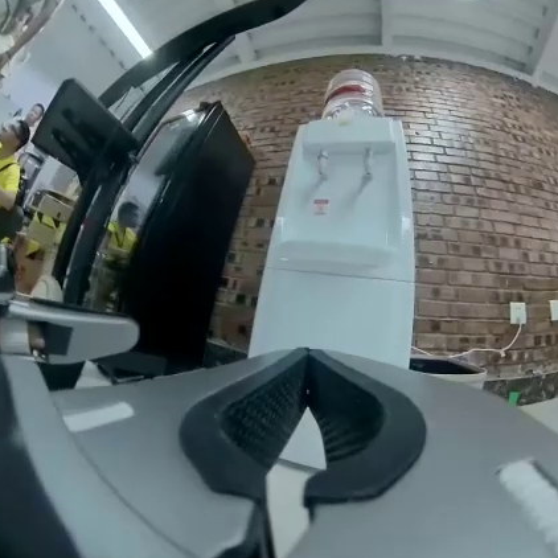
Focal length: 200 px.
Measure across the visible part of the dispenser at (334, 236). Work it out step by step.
Real size ≈ 29.2 cm
Edge pixels: (271, 231), (415, 243)
Size in pixels = √((415 − 271)² + (243 − 231)²) = 144 px
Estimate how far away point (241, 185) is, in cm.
90.5
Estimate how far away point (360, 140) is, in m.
0.45
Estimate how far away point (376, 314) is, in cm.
32.6
